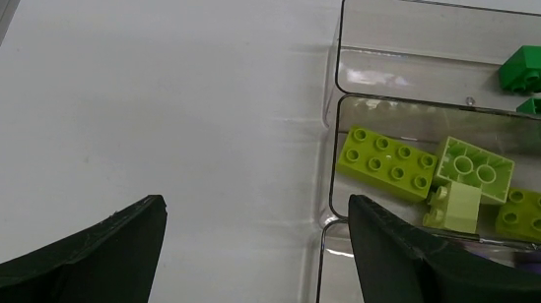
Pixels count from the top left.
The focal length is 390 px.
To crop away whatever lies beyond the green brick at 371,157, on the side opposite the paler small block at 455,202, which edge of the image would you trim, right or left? Left
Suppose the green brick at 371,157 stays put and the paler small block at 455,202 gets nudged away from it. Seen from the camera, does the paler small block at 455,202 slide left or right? Right
